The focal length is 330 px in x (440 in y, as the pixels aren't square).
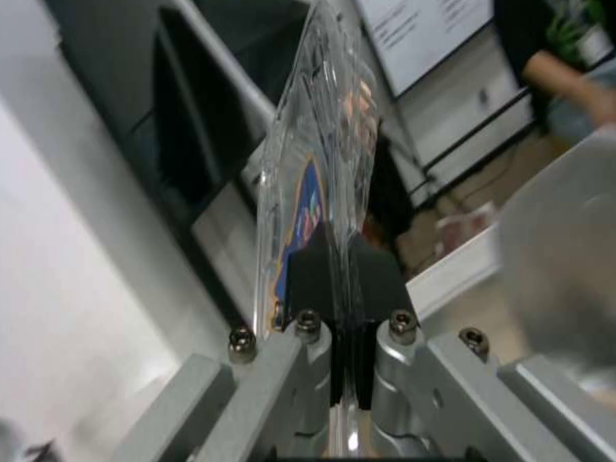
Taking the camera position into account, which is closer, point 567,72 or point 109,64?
point 109,64

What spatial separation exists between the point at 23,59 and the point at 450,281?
0.879m

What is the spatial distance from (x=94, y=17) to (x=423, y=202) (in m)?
2.335

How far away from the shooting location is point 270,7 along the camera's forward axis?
1062 millimetres

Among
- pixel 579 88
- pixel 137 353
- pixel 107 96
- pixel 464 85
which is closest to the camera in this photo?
pixel 107 96

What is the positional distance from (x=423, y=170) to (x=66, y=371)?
2319mm

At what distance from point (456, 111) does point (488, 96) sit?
0.755 feet

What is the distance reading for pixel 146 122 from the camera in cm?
70.1

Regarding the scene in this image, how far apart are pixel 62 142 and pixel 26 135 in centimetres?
7.3

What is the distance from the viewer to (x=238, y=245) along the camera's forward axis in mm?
1124

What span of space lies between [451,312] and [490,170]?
8.250 feet

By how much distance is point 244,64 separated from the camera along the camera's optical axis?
0.984m

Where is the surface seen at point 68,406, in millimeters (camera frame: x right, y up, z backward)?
(-609, -336, -833)

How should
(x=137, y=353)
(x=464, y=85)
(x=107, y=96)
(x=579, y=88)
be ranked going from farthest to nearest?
1. (x=464, y=85)
2. (x=579, y=88)
3. (x=137, y=353)
4. (x=107, y=96)

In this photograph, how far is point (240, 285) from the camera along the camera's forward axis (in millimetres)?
1047

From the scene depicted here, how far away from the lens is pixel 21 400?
2.730 ft

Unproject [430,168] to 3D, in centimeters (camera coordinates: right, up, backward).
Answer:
(93.9, 36.0, -254.8)

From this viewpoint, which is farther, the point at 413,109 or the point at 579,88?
the point at 413,109

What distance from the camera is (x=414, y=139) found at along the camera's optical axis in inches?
98.02

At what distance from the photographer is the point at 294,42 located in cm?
109.6

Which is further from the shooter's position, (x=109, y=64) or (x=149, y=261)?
(x=149, y=261)

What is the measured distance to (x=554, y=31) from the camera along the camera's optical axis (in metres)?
1.376

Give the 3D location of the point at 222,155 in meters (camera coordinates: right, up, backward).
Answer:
(-0.236, 0.154, -0.911)
